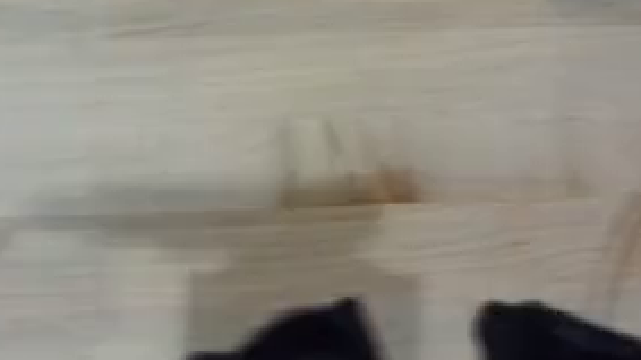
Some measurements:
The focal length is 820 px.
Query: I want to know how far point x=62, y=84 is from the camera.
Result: ~16.7 inches.
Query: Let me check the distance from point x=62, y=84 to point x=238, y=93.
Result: ~3.6 inches.
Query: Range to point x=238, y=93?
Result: ~17.2 inches.
